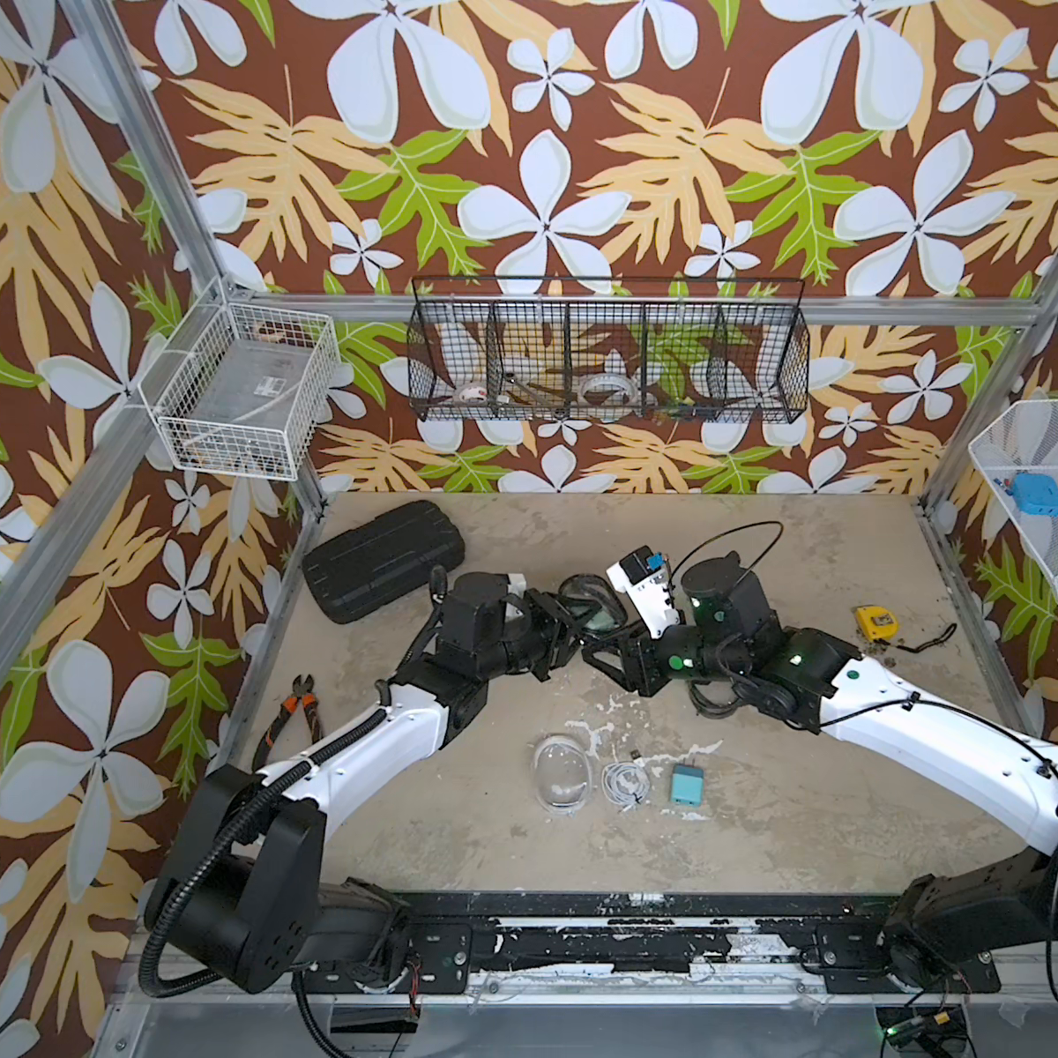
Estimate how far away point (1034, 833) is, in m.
0.447
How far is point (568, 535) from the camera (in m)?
1.186
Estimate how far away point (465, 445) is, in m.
1.178
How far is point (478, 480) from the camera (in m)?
1.250
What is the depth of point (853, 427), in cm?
115.4
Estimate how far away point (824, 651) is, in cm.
57.2
